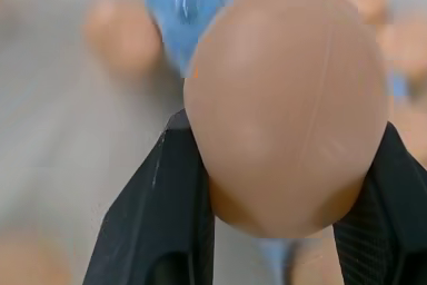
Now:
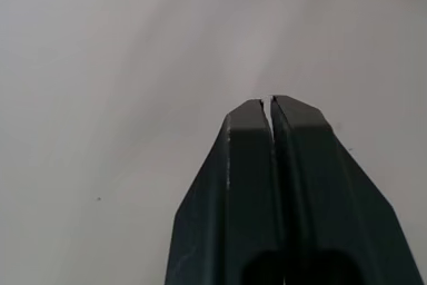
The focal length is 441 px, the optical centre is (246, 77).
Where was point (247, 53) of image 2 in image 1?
[4, 186]
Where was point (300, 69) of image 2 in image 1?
[42, 194]
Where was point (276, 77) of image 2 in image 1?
[24, 201]
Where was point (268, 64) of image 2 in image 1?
[19, 192]
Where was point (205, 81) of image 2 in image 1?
out of view
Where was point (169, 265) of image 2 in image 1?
on the gripper
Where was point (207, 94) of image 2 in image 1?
out of view
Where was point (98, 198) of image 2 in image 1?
out of view
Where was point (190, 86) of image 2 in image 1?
out of view
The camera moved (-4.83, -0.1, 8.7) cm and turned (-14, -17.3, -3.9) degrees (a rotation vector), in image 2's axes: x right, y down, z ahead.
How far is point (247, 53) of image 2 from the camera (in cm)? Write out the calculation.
In image 1: (4, 186)
Lens distortion: small
Corrected for the turn = (4, 186) rotated by (14, 17.3, 3.9) degrees = (158, 60)
Parallax in x = 158 - 247 = -89 px
Pixels from centre = 158 - 246 = -88 px
Depth = (focal length * move right - pixels from centre * move ahead) / parallax = (441 * (-4.83) - (-88) * 8.7) / (-89) = (-2130.03 - (-765.6)) / (-89) = -1364.43 / (-89) = 15.3 cm
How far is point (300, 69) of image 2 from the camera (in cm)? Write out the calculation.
In image 1: (42, 194)
Lens distortion: small
Corrected for the turn = (42, 194) rotated by (14, 17.3, 3.9) degrees = (189, 70)
Parallax in x = 189 - 300 = -111 px
Pixels from centre = 189 - 246 = -57 px
Depth = (focal length * move right - pixels from centre * move ahead) / parallax = (441 * (-4.83) - (-57) * 8.7) / (-111) = (-2130.03 - (-495.9)) / (-111) = -1634.13 / (-111) = 14.7 cm
